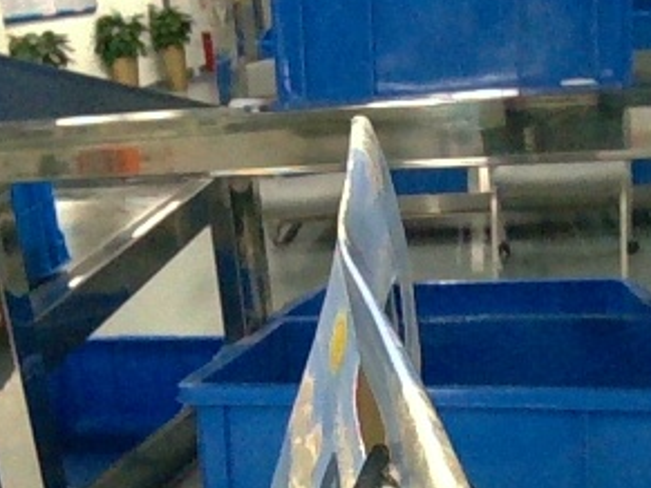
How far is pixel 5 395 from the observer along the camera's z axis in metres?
0.690

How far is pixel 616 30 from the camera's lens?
0.822 metres

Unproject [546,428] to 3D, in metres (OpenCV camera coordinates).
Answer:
(0.169, 0.141, 0.684)

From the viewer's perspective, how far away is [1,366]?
68.3 centimetres

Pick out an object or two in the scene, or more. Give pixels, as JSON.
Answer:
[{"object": "flat flower gift bag", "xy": [368, 392]}]

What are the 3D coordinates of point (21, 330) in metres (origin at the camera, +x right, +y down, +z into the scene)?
(-0.232, 0.066, 0.686)

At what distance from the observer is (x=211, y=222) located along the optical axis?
53.10 inches

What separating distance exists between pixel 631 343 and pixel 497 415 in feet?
1.193

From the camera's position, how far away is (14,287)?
679 mm

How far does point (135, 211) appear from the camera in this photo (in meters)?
1.229

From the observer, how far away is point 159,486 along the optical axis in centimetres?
101.9

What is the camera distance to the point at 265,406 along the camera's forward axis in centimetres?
73.6
